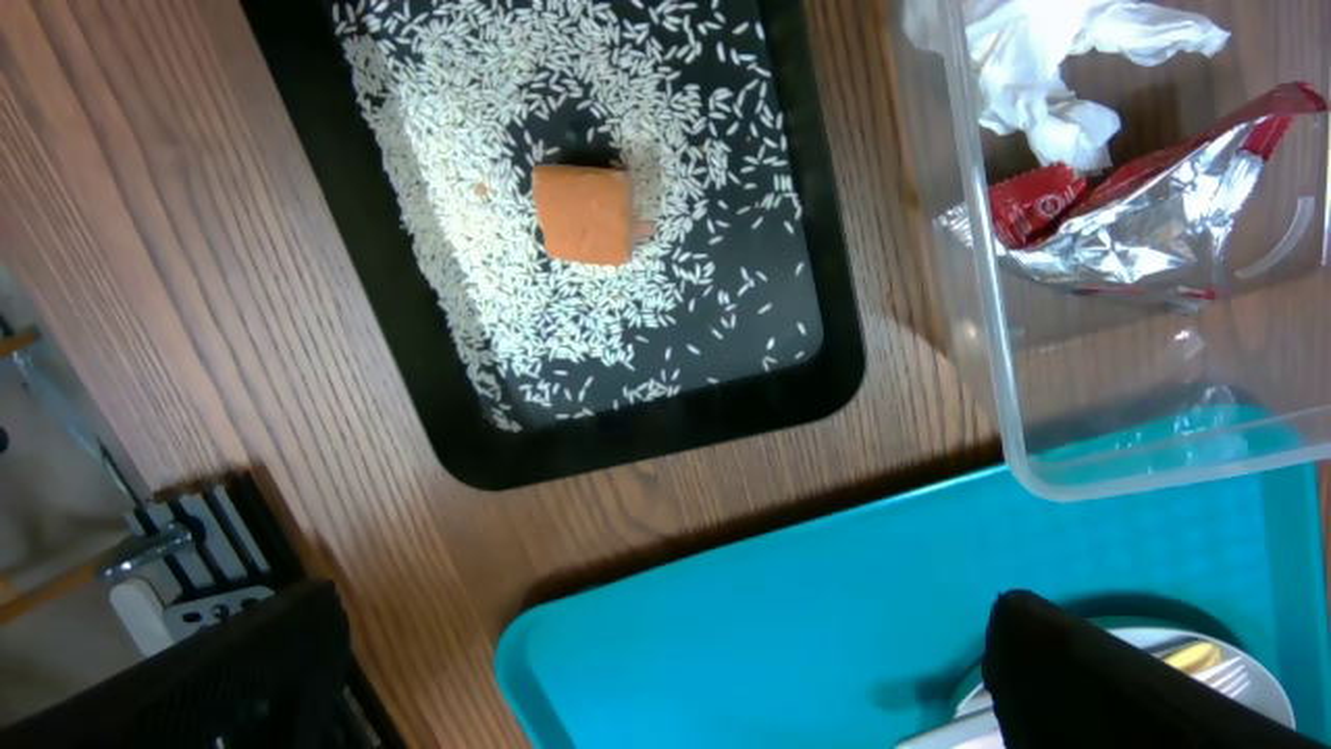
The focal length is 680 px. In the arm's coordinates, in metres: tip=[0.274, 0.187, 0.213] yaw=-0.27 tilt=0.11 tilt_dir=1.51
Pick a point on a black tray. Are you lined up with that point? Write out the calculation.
Black tray: at (760, 404)
Spot straight below the gripper: (677, 284)
Offset right in the picture ≈ 0.038 m
Offset up in the picture ≈ -0.052 m
Picture right, in the arm's axes = (cos(yaw), sin(yaw)) = (cos(-0.27), sin(-0.27)) = (0.964, -0.267)
Picture up, in the arm's axes = (-sin(yaw), cos(yaw)) = (0.267, 0.964)
Move = offset right * picture right + offset up * picture up = 0.038 * (0.964, -0.267) + (-0.052) * (0.267, 0.964) = (0.023, -0.060) m
New position = tip + move = (0.274, 0.187) + (0.023, -0.060) = (0.297, 0.127) m
Length of the move = sqrt(0.023^2 + (-0.060)^2) = 0.064 m
Lined up (within 0.02 m)? 0.064 >= 0.02, so no
